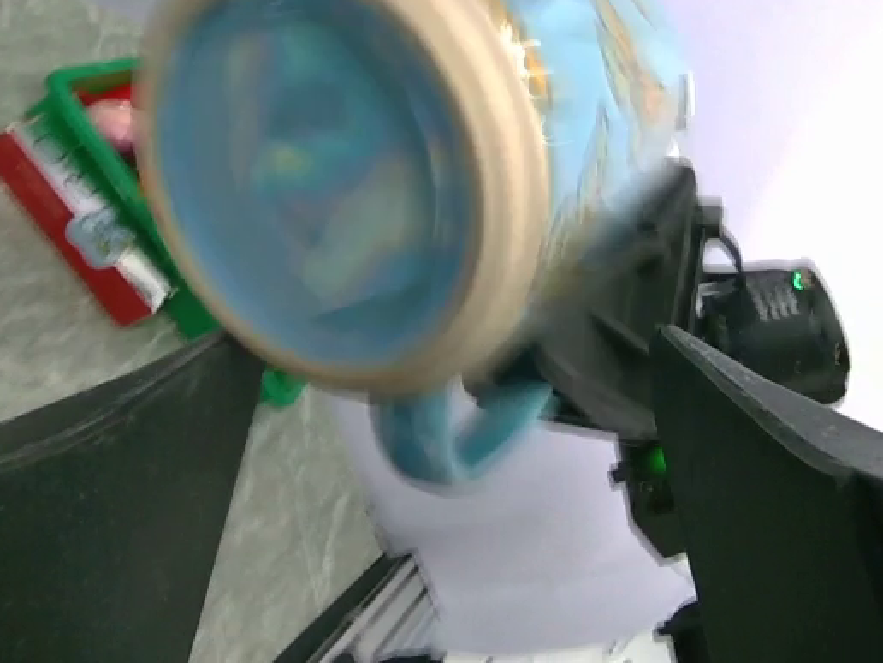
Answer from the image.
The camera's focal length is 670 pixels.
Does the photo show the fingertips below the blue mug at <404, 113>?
yes
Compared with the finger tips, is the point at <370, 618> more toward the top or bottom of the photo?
bottom
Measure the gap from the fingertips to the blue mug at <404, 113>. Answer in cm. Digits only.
6.2
